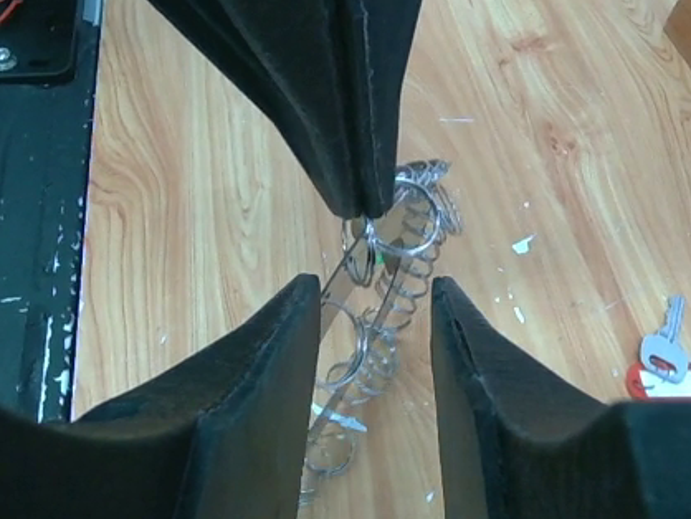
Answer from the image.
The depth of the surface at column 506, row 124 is 0.389 m.
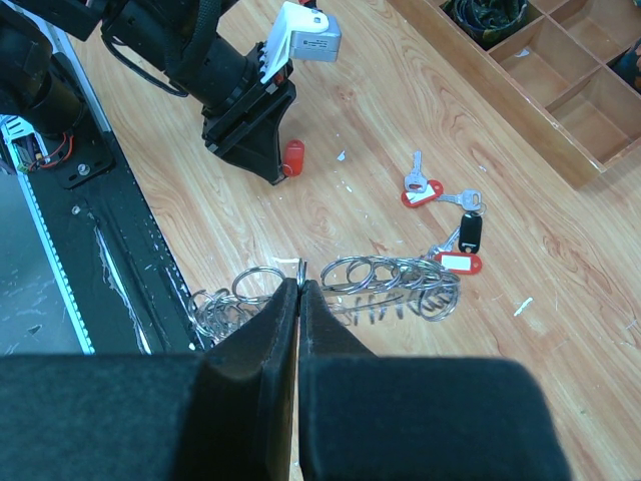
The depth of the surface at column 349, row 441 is 0.029 m.
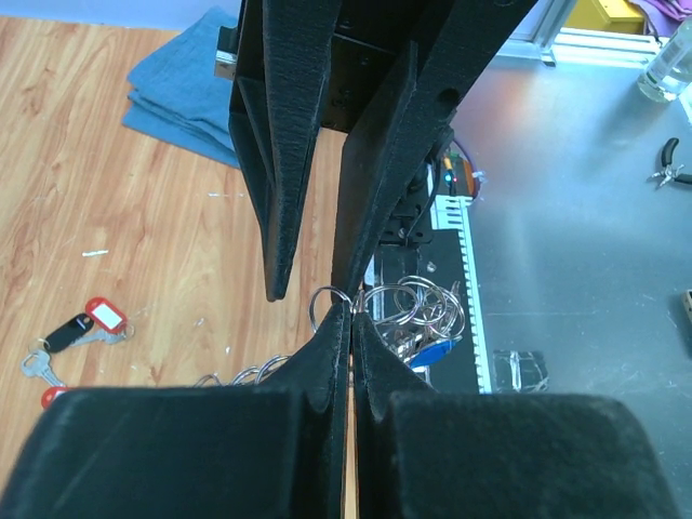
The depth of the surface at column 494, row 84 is 0.639 m.
